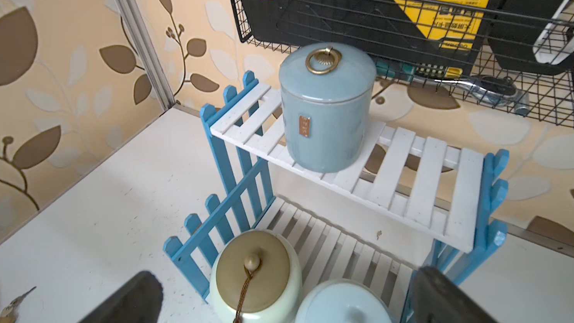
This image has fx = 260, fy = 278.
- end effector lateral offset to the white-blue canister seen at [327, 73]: Right 0.034 metres
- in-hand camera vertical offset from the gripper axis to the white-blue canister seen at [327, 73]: Up 0.041 metres
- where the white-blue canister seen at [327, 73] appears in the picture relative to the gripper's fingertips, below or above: Above
